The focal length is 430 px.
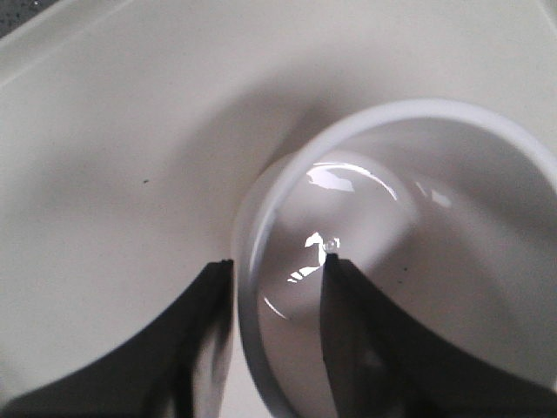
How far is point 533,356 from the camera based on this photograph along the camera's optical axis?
0.437ft

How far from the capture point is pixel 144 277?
176 millimetres

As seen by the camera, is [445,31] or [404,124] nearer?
[404,124]

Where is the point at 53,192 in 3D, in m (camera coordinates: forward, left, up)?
(0.170, 0.089, -0.001)

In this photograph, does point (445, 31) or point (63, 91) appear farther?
point (445, 31)

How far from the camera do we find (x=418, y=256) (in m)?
0.189

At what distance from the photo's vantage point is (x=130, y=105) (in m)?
0.174

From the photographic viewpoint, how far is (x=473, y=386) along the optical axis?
6.2 cm

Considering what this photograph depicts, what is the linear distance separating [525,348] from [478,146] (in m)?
0.067

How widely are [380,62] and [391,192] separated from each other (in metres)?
0.059

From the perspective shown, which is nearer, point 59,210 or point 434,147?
point 434,147

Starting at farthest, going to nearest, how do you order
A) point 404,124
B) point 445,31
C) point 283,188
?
1. point 445,31
2. point 404,124
3. point 283,188

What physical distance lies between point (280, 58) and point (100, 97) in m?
0.076

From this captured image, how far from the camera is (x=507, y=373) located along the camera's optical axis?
66 mm

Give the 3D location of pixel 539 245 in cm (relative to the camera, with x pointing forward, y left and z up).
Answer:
(13.0, -7.9, -1.7)

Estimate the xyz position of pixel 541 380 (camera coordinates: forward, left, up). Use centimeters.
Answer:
(12.9, -7.9, -5.8)

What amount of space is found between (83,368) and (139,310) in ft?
0.375

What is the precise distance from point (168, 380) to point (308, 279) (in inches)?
5.08

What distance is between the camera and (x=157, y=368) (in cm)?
6.5

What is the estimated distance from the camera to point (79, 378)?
6.4 cm

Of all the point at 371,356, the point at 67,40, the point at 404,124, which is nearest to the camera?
the point at 371,356

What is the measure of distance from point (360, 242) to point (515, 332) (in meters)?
0.068

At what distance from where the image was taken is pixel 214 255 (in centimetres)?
18.1
